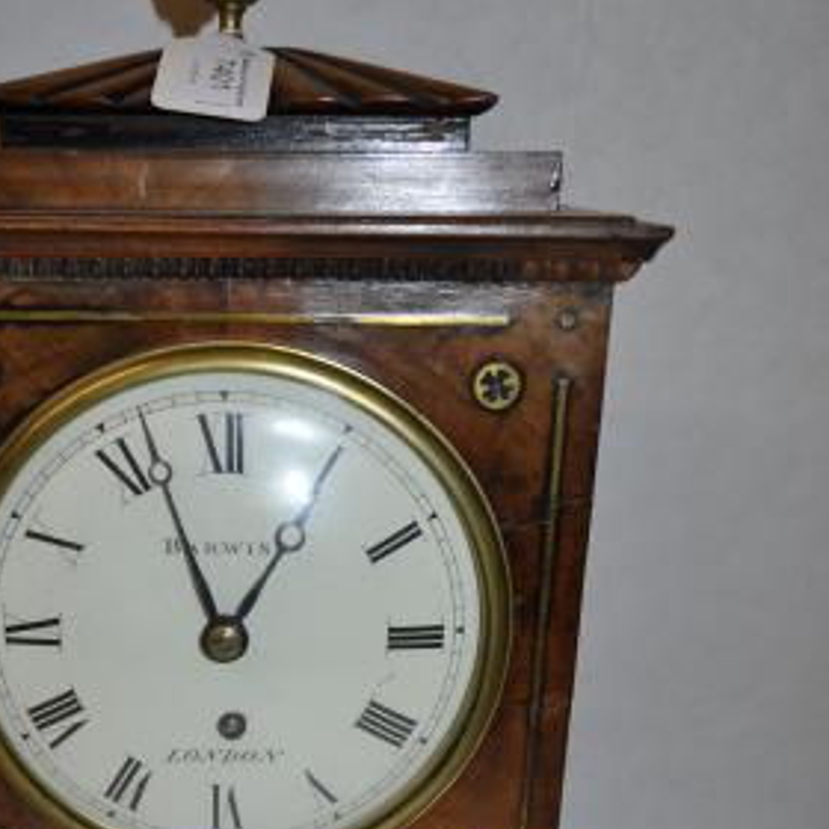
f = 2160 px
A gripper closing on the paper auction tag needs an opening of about 4.0 cm.
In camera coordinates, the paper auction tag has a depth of 77.3 cm.
